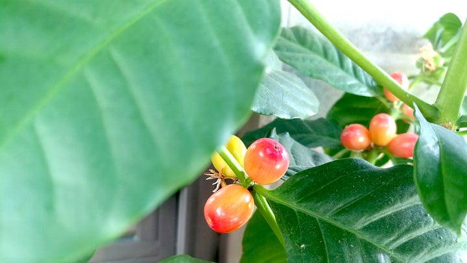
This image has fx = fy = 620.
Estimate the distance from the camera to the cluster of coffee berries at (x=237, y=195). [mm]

~182 mm

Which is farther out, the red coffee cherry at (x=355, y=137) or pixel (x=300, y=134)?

pixel (x=300, y=134)

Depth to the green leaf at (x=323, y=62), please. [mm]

~287 mm

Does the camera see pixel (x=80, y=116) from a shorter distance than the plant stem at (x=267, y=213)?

yes

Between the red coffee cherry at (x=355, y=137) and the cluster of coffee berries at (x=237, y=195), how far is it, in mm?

~91 mm

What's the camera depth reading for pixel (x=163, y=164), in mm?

~119 mm

